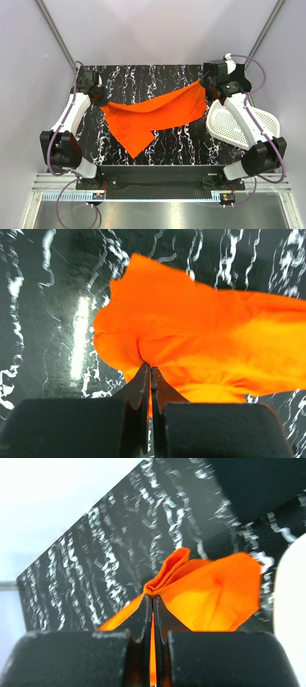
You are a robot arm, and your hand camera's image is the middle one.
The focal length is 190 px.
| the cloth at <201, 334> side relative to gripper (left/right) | right |
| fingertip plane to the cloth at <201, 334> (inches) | 4.1 |
